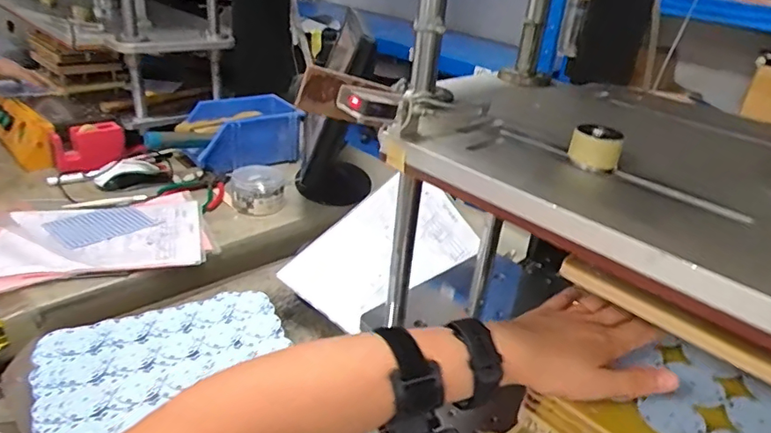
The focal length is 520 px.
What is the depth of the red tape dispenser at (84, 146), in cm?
106.3
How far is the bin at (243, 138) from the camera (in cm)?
117.6
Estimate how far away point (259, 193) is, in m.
0.981
